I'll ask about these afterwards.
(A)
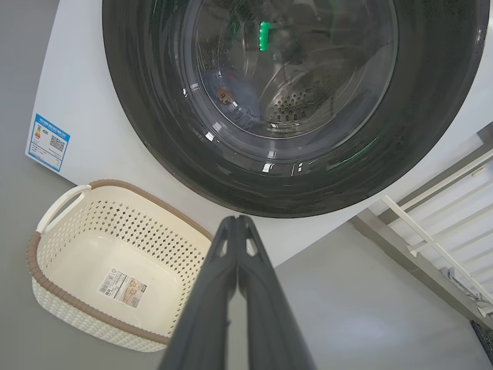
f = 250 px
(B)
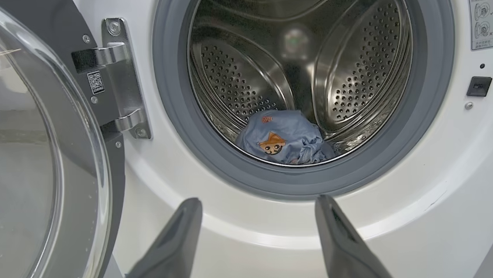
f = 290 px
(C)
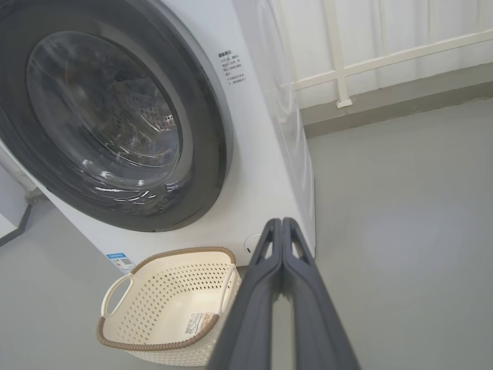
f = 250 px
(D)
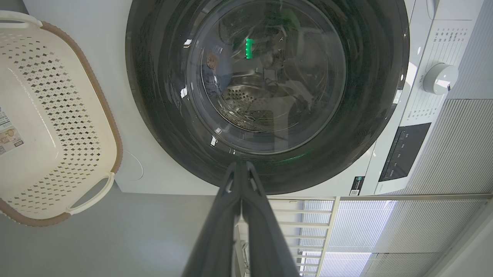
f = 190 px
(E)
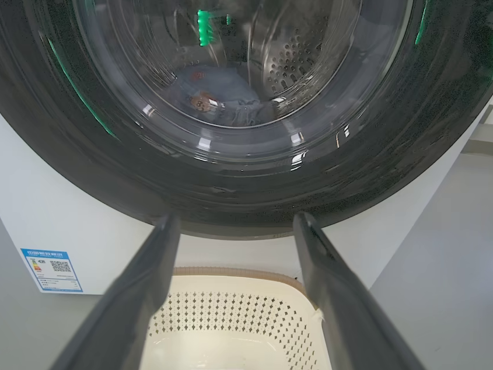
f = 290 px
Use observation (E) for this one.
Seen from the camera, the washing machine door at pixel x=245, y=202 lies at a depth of 332 millimetres.
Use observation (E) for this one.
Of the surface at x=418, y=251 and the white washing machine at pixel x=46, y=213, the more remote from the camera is the surface at x=418, y=251.
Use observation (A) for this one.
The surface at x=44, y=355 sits 337 millimetres from the camera.
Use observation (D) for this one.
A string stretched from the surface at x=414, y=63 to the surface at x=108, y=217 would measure 792 millimetres.
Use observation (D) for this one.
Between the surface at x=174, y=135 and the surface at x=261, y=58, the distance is 230 millimetres.
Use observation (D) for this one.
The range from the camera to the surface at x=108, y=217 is 518 millimetres.
